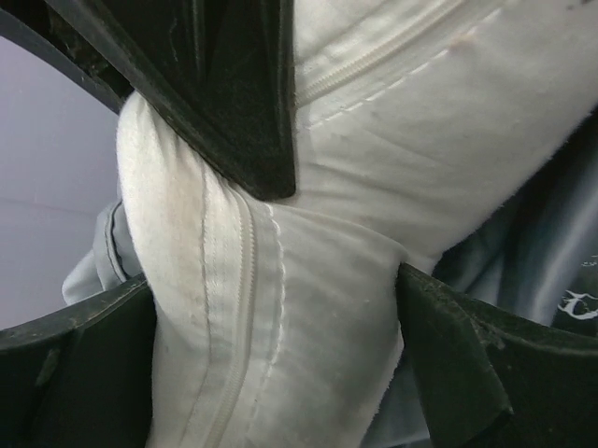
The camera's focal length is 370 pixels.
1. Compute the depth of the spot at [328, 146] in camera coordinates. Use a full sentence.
The spot at [328, 146] has a depth from the camera of 0.101 m.
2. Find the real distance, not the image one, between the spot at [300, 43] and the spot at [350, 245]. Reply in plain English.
Straight-line distance, the spot at [300, 43] to the spot at [350, 245]: 0.057 m.
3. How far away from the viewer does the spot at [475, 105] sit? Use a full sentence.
The image puts the spot at [475, 105] at a depth of 0.100 m.
